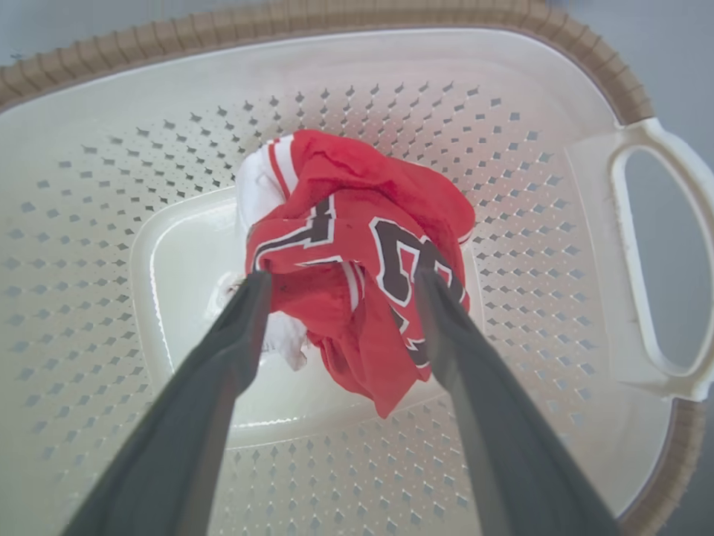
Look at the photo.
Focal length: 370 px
pixel of the jersey: (355, 246)
estimated depth of the basket located at (102, 56) (mm): 132
depth reading for pixel (190, 88) (mm): 159
pixel (222, 225) camera distance (mm): 283
